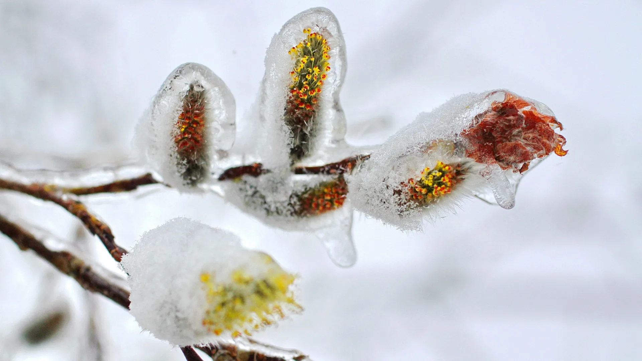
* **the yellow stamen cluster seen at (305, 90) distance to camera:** 9.7 cm
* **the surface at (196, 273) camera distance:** 7.2 cm
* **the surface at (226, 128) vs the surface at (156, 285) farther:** the surface at (226, 128)
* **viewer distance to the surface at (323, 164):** 11.2 cm
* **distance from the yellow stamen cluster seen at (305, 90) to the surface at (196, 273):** 4.4 cm
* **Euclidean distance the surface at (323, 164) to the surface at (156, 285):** 5.0 cm
